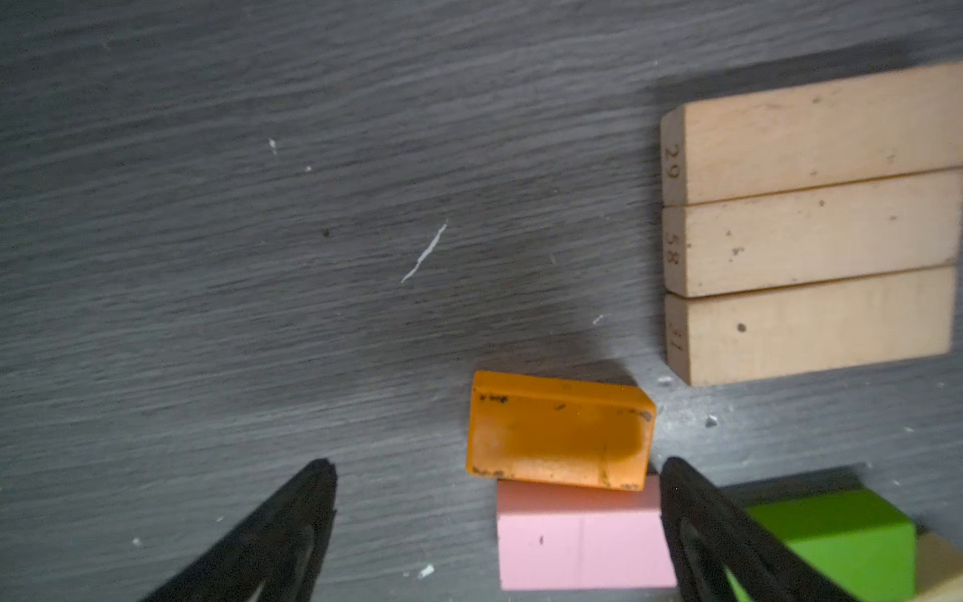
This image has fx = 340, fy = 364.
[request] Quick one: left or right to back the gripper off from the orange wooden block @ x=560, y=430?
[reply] left
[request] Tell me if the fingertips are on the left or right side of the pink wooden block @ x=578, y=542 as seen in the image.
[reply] left
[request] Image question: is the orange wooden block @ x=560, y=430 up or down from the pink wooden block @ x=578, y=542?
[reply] up
